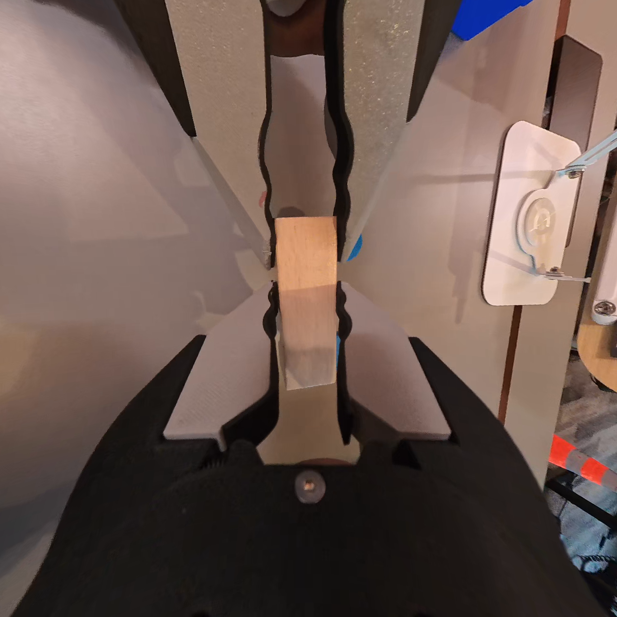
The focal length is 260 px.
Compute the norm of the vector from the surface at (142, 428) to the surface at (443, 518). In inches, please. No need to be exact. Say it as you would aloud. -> three inches
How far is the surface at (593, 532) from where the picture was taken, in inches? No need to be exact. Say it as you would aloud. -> one hundred ten inches
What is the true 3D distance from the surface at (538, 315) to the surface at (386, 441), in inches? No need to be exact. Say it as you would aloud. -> nineteen inches
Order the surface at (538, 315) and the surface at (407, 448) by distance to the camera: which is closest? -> the surface at (407, 448)
